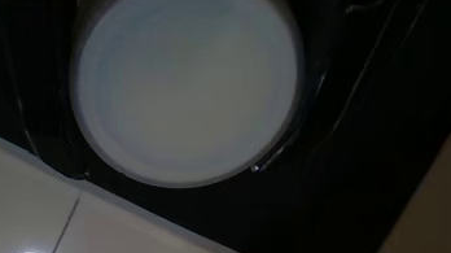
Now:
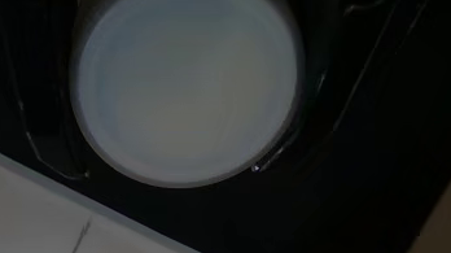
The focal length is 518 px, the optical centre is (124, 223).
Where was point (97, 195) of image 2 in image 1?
[87, 174]
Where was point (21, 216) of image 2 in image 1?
[12, 194]
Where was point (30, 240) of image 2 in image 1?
[21, 219]
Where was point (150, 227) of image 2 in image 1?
[140, 206]
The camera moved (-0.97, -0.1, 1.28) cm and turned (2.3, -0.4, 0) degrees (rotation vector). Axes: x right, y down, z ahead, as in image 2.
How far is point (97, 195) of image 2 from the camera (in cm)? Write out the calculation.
Match in image 1: (87, 174)
Lens distortion: small
Corrected for the turn = (87, 174) rotated by (-2.3, 0.4, 0) degrees = (91, 195)
Shift in x = 91 - 97 = -6 px, too small to triangulate
Depth: about 77.0 cm
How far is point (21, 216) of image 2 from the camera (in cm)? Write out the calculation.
Match in image 1: (12, 194)
Lens distortion: small
Corrected for the turn = (12, 194) rotated by (-2.3, 0.4, 0) degrees = (16, 215)
Shift in x = 16 - 21 = -5 px, too small to triangulate
Depth: about 78.8 cm
